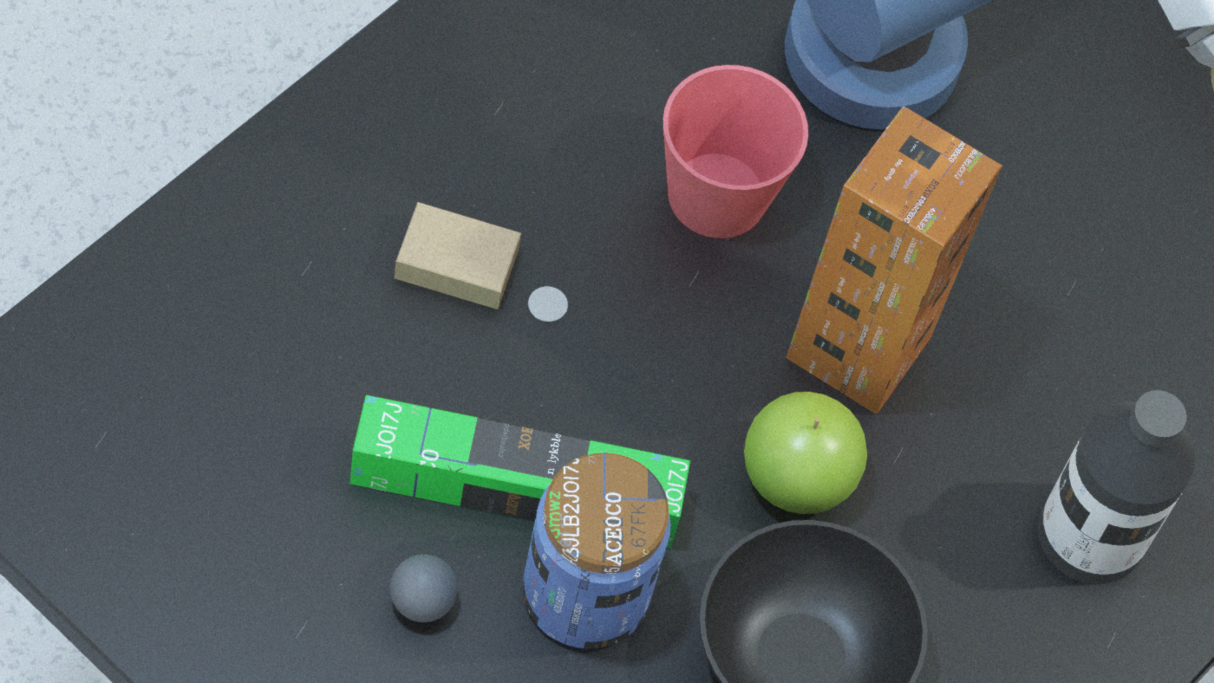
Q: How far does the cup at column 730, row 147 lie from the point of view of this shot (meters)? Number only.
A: 2.07
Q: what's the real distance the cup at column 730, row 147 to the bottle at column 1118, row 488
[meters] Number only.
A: 0.37
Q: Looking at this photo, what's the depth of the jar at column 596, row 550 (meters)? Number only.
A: 1.80
